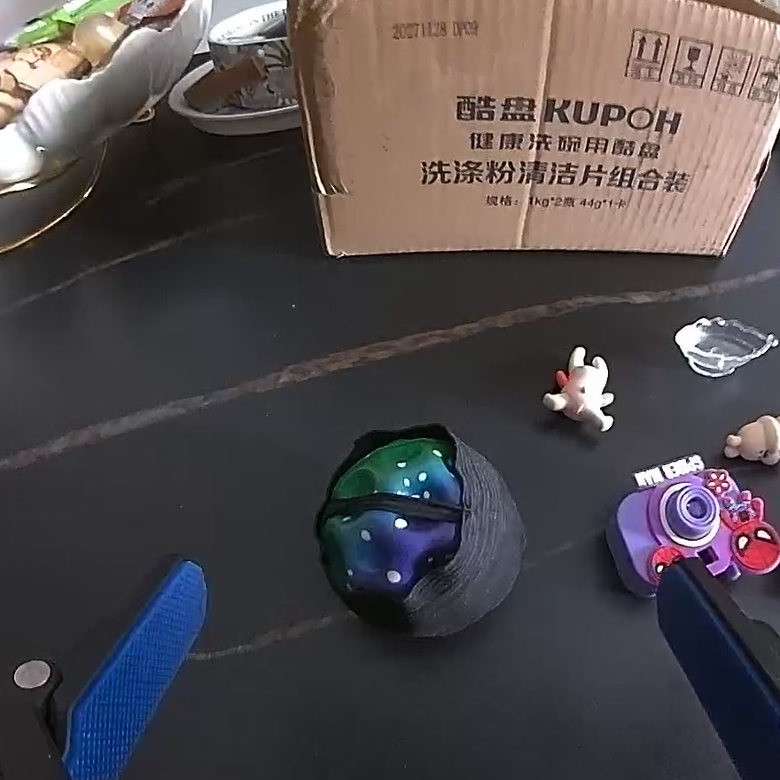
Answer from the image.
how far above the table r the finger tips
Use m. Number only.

0.068

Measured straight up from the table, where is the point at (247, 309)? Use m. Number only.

0.000

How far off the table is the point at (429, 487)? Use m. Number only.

0.058

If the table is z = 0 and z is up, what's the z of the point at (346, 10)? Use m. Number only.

0.139

